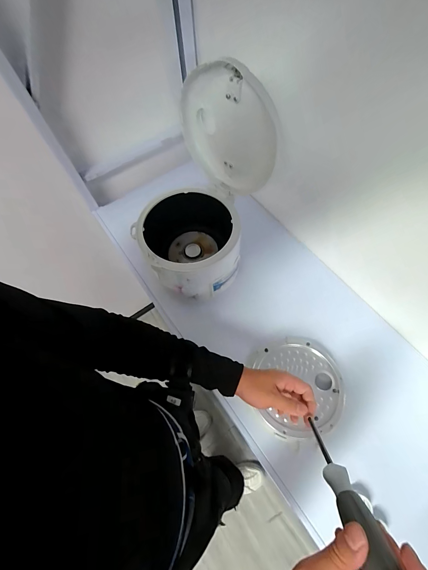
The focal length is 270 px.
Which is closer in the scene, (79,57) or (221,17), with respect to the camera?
(221,17)

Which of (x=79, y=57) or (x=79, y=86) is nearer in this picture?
(x=79, y=57)

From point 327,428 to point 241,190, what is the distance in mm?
496

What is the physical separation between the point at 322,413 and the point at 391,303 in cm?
30.6

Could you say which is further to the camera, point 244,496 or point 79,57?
point 244,496

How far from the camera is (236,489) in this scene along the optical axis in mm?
1174

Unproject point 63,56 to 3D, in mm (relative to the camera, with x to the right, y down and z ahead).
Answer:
(-364, -554, 646)

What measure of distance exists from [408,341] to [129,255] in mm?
847

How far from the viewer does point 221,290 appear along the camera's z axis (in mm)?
599

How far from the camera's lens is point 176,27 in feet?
1.704

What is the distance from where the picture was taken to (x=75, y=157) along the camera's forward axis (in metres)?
0.763

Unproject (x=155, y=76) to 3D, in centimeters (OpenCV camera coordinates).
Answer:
(-13.9, -50.0, 63.8)

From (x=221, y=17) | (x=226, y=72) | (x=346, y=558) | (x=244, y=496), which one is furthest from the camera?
(x=244, y=496)

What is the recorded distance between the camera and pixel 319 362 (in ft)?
1.859

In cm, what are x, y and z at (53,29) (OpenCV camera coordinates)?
(-34.5, -55.0, 57.3)

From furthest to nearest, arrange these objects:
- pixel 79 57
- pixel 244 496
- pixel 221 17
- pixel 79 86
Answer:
1. pixel 244 496
2. pixel 79 86
3. pixel 79 57
4. pixel 221 17

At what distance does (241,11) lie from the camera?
45.7 centimetres

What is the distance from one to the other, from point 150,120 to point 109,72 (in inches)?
6.79

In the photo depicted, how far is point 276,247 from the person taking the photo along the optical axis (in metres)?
0.682

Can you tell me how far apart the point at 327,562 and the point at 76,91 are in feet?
3.485

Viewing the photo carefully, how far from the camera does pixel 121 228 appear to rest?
2.912 ft

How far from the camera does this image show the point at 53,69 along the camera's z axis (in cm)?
70.1

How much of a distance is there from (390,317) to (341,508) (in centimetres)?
48.4
